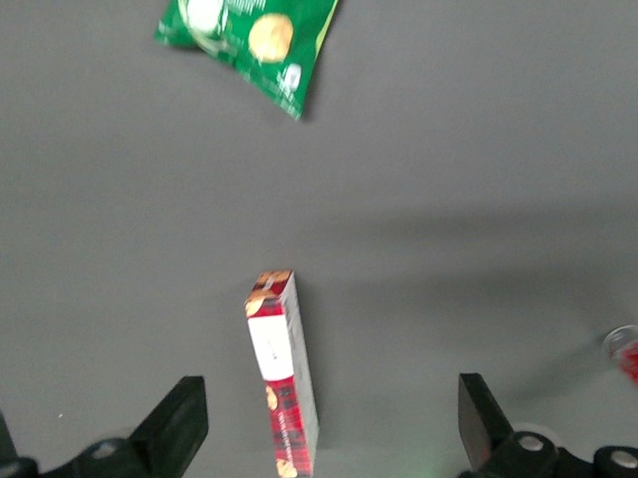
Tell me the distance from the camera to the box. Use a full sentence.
The distance from the camera to the box is 48.3 cm.
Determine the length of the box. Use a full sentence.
Tip to tip, the box measures about 25.6 cm.
